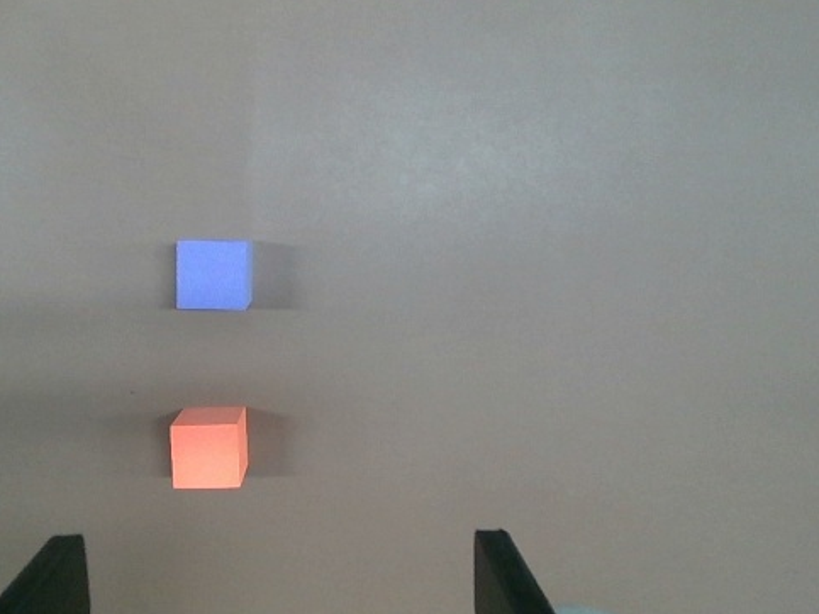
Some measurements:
Q1. Would the blue block seen at (212, 267) be on the right or left hand side of a person looking over the camera's shoulder?
[a] left
[b] right
A1. [a] left

Q2. With y growing downward, would a filter keeping objects whose y is smaller than the y of the blue block seen at (212, 267) keep the orange block seen at (209, 438)?
[a] no
[b] yes
A2. [a] no

